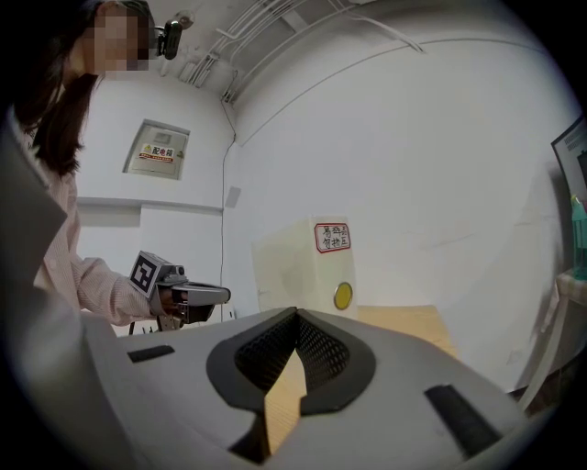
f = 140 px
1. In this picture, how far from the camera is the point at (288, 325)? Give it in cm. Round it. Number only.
9
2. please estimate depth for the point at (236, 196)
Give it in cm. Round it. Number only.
111
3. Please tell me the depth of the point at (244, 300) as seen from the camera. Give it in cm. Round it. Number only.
107
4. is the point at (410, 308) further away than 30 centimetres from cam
yes
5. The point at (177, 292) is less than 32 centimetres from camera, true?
yes
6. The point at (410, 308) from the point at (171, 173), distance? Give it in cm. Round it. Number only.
162
